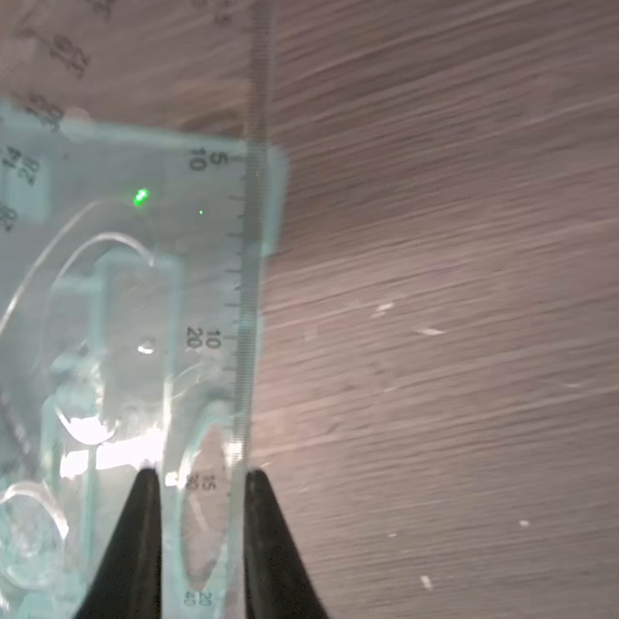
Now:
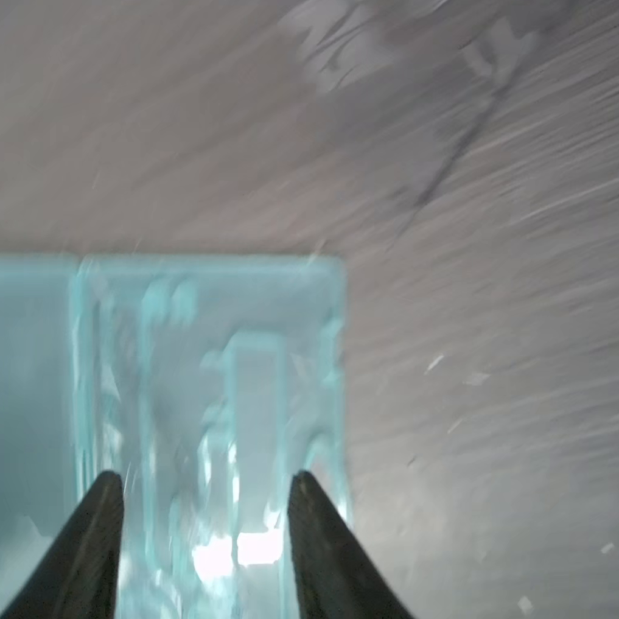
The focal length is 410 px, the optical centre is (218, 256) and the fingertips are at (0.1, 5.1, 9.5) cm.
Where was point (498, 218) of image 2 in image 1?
[505, 116]
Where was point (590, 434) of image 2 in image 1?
[538, 403]
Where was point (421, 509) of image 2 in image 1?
[331, 485]
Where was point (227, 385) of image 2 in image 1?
[94, 320]
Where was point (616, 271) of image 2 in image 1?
out of view
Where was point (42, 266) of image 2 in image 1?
out of view
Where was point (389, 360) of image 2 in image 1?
[324, 303]
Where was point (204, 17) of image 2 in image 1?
out of view
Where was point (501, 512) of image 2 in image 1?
[422, 488]
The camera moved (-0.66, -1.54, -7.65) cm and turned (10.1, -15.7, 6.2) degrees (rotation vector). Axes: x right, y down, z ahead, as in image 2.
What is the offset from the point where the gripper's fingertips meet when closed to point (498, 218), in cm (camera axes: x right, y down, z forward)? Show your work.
Same point in image 1: (505, 116)
Lens distortion: small
Without the rotation = (505, 116) rotated by (-10.1, 15.7, -6.2) degrees = (672, 124)
Shift in x = 672 - 498 = 174 px
Pixels from centre = 672 - 218 = 454 px
Depth = (focal length × move right - pixels from centre × move ahead) / shift = (410 × (-0.66) - 454 × (-7.65)) / 174 = (-270.6 - (-3473.1)) / 174 = 3202.5 / 174 = 18.4 cm
Right of the camera ≈ 12.7 cm
Down from the camera ≈ -1.6 cm
From the fingertips = (right, down, depth) - fingertips = (12.7, -1.6, 18.4) - (0.1, 5.1, 9.5) = (12.6, -6.7, 8.9) cm
Would the fingertips close on that exact spot? no
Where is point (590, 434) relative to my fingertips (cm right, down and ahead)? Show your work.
Same point in image 1: (538, 403)
Lens distortion: small
Without the rotation = (538, 403) rotated by (-10.1, 15.7, -6.2) degrees = (856, 503)
Shift in x = 856 - 590 = 266 px
Pixels from centre = 856 - 218 = 638 px
Depth = (focal length × move right - pixels from centre × move ahead) / shift = (410 × (-0.66) - 638 × (-7.65)) / 266 = (-270.6 - (-4880.7)) / 266 = 4610.1 / 266 = 17.3 cm
Right of the camera ≈ 15.8 cm
Down from the camera ≈ 7.0 cm
From the fingertips = (right, down, depth) - fingertips = (15.8, 7.0, 17.3) - (0.1, 5.1, 9.5) = (15.7, 1.9, 7.8) cm
Would the fingertips close on that exact spot? no
